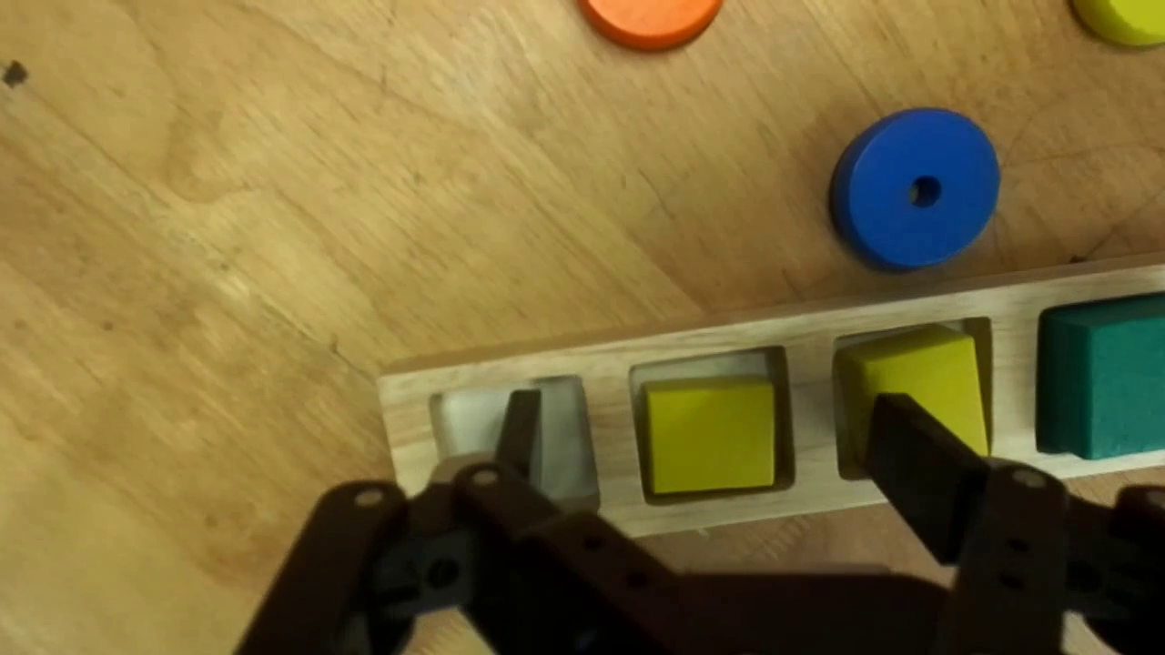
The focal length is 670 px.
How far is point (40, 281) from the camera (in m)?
0.170
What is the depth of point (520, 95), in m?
0.161
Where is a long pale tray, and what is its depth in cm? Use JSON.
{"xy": [619, 437], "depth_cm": 16.4}
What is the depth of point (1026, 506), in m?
0.107
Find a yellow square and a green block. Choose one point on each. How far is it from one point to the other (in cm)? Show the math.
Yellow square: pixel (713, 437), depth ≈ 16.0 cm
Green block: pixel (1124, 382), depth ≈ 14.6 cm
Offset across the image ≈ 8.8 cm
Depth offset = 16.0 − 14.6 = 1.4 cm
Straight-line distance = √(offset across the image² + depth offset²) = √(8.8² + 1.4²) = 8.9 cm
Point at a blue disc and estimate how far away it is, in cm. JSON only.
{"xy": [919, 186], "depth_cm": 16.5}
